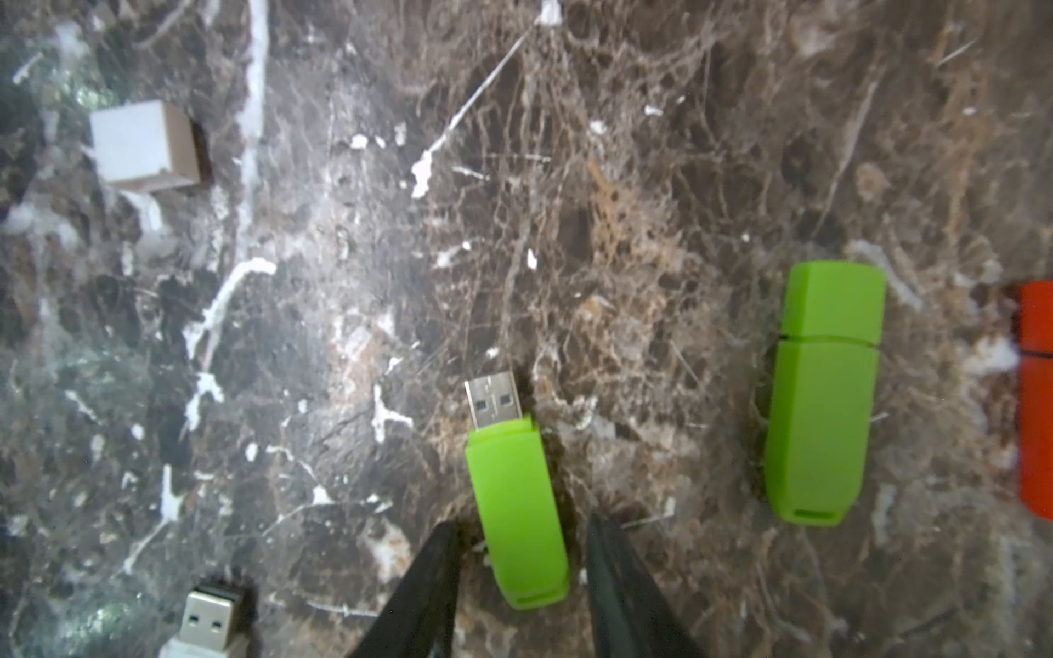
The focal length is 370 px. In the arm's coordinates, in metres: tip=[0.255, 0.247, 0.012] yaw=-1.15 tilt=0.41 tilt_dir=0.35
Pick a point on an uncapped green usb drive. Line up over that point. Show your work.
Uncapped green usb drive: at (515, 497)
Going straight down, the gripper lands at: (527, 537)
Gap right in the picture ≈ -0.003 m
Gap up in the picture ≈ 0.012 m
Picture right, in the arm's axes = (cos(yaw), sin(yaw)) = (cos(-1.15), sin(-1.15)) = (0.408, -0.913)
Picture up, in the arm's axes = (-sin(yaw), cos(yaw)) = (0.913, 0.408)
Move = gap right * picture right + gap up * picture up = -0.003 * (0.408, -0.913) + 0.012 * (0.913, 0.408) = (0.010, 0.008) m
Target = tip + move = (0.255, 0.247) + (0.010, 0.008) = (0.265, 0.255) m
Distance to move = sqrt(0.010^2 + 0.008^2) = 0.013 m
Lined up before the move (within 0.02 m)? 0.013 < 0.02, so yes
